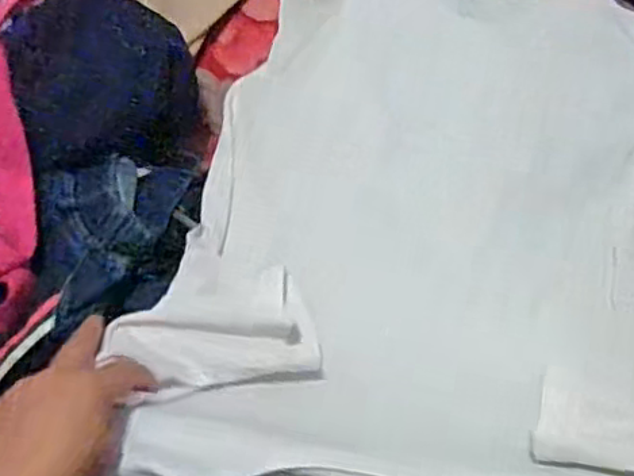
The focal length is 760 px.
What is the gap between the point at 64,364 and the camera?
19.41 inches

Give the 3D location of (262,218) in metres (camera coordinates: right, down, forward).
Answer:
(-0.045, -0.020, 0.679)

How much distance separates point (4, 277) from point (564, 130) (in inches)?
19.79

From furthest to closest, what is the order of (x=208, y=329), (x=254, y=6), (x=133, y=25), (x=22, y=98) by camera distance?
1. (x=254, y=6)
2. (x=133, y=25)
3. (x=22, y=98)
4. (x=208, y=329)

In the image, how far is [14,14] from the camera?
2.299 feet

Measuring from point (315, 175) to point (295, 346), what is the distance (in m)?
0.165

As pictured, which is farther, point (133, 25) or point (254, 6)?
point (254, 6)

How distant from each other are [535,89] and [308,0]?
0.845 ft

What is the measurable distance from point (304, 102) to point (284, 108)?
0.020m

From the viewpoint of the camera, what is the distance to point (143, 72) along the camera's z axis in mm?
783

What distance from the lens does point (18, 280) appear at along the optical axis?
66.6cm

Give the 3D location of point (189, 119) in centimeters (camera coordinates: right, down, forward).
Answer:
(-13.2, -12.9, 82.0)

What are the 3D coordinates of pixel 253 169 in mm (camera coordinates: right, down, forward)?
(-56, -65, 701)

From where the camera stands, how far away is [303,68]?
2.407 ft

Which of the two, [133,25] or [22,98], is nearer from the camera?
[22,98]

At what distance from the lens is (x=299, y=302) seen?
63.4 centimetres

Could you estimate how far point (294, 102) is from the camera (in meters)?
0.718

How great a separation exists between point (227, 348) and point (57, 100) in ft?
0.958

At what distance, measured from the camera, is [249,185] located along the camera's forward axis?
27.40 inches

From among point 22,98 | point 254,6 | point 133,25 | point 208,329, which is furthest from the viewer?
point 254,6

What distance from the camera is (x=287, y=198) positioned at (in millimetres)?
687

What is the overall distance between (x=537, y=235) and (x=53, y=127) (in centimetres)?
44.1
